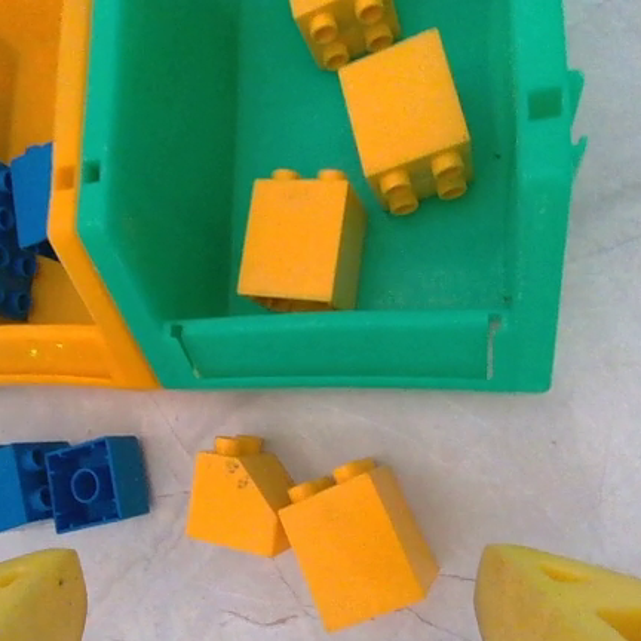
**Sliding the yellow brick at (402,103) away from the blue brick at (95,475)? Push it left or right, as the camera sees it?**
Right

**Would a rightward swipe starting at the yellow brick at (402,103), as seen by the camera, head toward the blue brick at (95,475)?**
No

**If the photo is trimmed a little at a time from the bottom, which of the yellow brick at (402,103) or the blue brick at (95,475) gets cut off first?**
The blue brick

